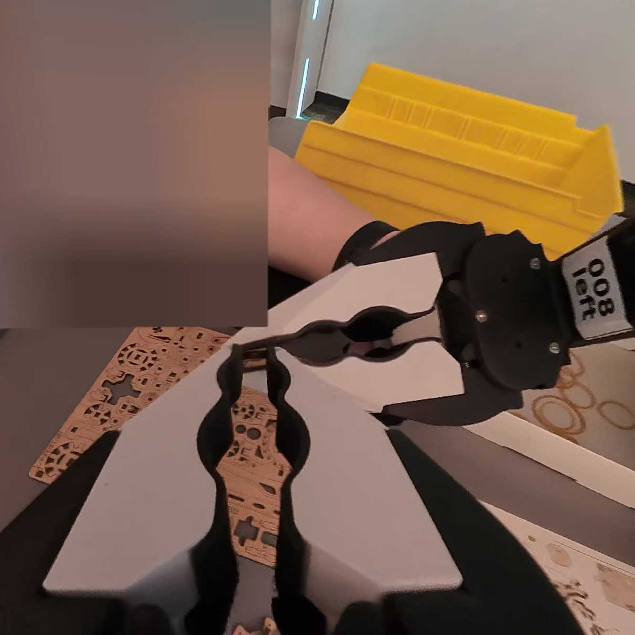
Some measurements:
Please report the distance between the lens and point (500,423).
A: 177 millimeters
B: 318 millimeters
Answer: B
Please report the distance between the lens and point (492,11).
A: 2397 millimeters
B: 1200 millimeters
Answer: A
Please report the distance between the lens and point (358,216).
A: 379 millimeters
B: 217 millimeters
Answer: A
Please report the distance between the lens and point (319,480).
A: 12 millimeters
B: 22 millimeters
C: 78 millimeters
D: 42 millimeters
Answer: C
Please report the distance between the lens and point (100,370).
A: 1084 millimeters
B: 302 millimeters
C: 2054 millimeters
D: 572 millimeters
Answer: B
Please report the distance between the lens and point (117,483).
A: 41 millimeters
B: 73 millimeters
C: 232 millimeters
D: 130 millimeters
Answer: B
